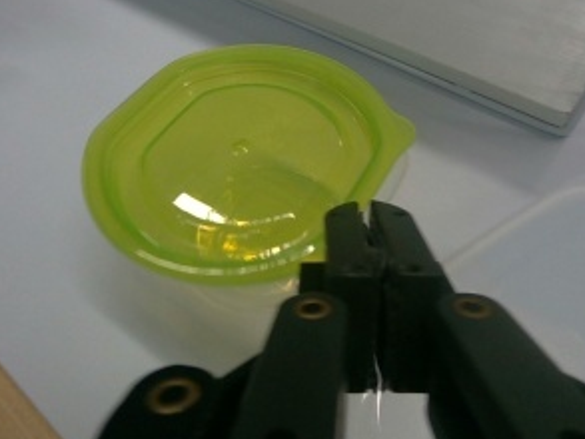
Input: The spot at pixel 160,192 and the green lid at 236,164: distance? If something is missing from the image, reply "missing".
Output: 3.2 centimetres
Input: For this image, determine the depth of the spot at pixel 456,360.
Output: 6.1 centimetres
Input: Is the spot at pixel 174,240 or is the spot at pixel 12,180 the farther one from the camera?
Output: the spot at pixel 12,180
